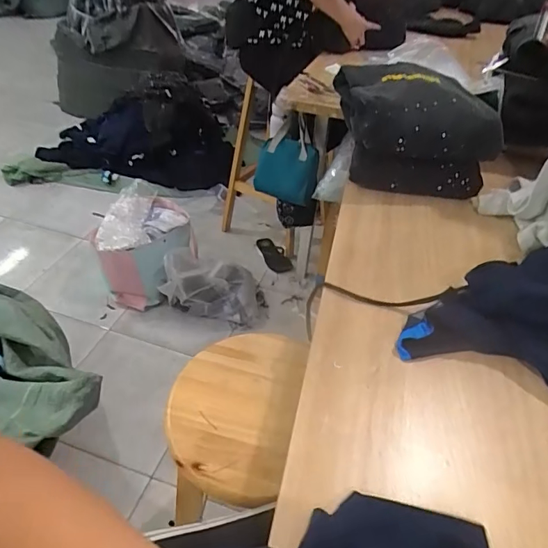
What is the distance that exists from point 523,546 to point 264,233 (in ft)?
5.90

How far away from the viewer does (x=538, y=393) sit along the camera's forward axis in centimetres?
56.6

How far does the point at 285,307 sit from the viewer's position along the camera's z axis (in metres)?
1.73

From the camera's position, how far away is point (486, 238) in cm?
78.3

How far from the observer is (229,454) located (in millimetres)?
646

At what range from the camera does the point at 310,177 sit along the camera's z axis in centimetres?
138.2

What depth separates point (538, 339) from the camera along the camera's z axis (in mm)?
593

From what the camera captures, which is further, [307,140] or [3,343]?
[307,140]

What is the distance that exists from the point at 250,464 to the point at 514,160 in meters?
0.87

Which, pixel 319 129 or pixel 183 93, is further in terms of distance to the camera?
pixel 183 93

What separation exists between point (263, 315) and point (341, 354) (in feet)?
3.42

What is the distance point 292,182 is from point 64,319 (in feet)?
3.13

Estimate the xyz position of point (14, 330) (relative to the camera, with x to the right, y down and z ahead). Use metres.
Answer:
(-0.652, 0.143, 1.143)

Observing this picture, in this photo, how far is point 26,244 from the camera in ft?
6.36

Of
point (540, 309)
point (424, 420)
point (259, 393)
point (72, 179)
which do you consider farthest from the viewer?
point (72, 179)

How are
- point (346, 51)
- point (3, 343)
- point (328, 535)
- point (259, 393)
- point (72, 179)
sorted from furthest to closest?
point (72, 179)
point (346, 51)
point (3, 343)
point (259, 393)
point (328, 535)

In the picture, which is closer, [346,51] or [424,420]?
[424,420]

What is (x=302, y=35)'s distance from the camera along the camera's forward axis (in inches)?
57.13

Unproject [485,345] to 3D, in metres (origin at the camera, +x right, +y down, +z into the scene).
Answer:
(0.285, 0.097, 0.612)

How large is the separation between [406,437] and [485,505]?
9.7 centimetres

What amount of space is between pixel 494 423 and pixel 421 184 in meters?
0.49

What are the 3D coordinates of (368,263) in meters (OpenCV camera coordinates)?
(0.158, -0.017, 0.756)

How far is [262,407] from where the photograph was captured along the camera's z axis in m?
0.70
